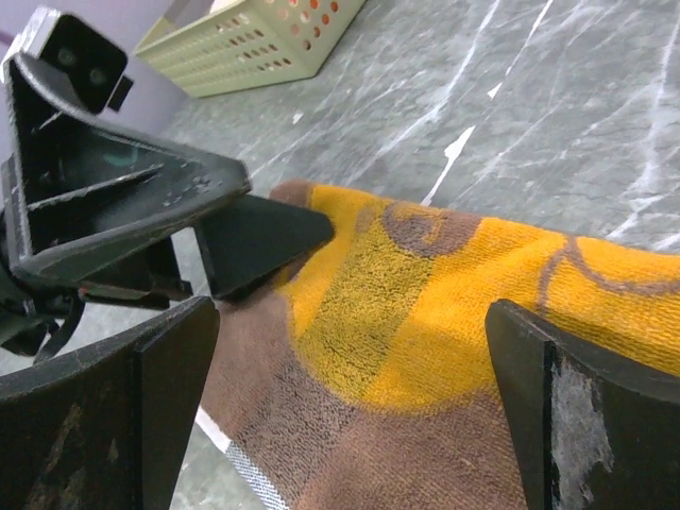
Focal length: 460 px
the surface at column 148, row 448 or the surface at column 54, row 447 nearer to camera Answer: the surface at column 54, row 447
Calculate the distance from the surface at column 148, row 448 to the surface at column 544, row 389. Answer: 90 mm
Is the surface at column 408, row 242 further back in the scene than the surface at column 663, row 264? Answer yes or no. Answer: yes
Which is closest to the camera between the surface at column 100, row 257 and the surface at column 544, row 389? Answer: the surface at column 544, row 389
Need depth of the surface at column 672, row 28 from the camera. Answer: 184 mm
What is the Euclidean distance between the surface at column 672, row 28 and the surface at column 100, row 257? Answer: 247 mm
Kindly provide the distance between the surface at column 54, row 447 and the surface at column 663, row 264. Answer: 146 mm
